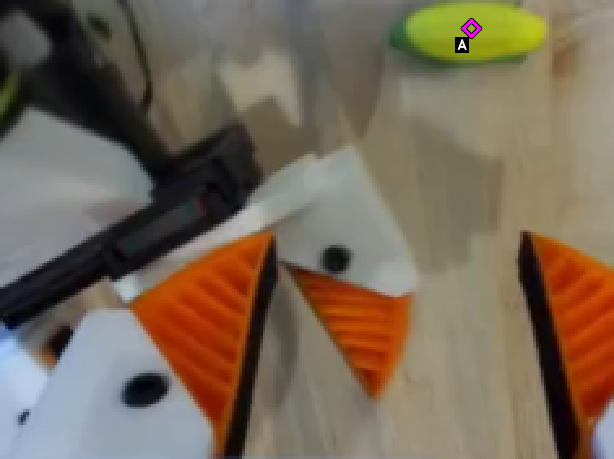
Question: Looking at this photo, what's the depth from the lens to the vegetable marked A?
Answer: 33.0 cm

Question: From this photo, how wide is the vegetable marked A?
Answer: 3.4 cm

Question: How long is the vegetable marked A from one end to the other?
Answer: 8.9 cm

